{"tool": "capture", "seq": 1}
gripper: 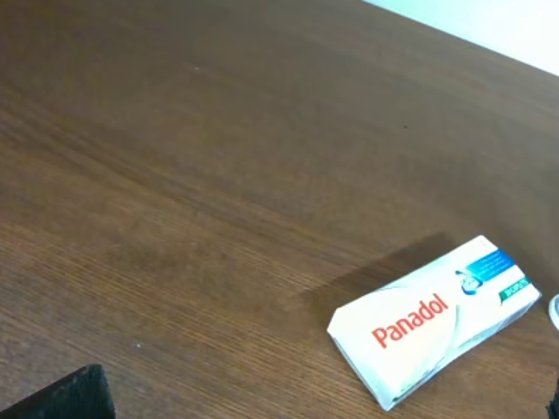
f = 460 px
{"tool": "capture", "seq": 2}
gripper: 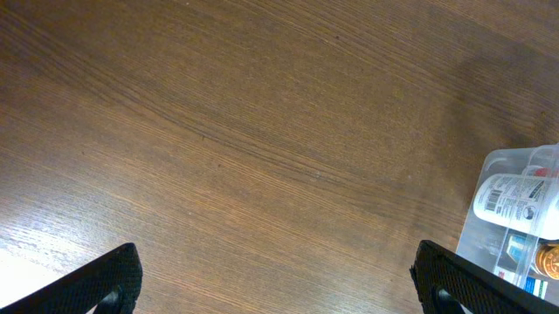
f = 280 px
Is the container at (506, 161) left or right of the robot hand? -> Right
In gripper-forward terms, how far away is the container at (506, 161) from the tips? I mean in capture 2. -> 231 mm
